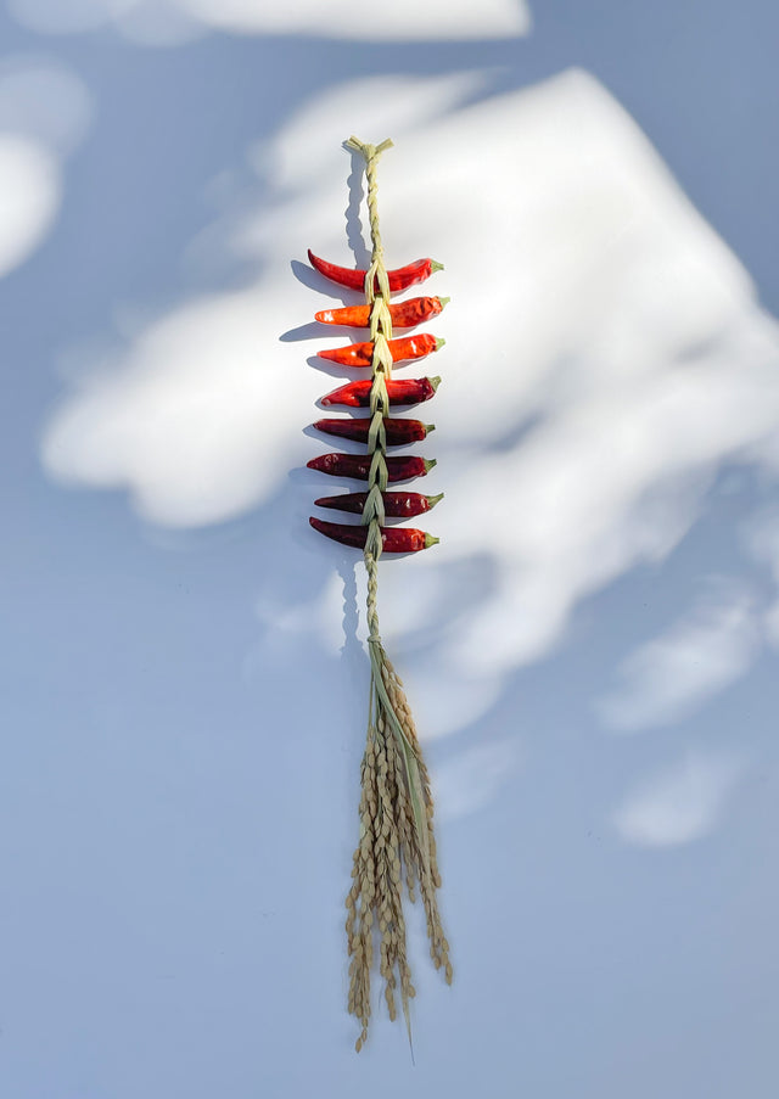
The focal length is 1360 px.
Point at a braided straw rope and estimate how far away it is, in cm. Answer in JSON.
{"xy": [388, 729], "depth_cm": 58.5}
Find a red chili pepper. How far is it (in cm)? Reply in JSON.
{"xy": [396, 313], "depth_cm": 60.3}
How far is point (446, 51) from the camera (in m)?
0.615
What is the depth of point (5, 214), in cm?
60.1
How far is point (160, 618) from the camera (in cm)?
59.6
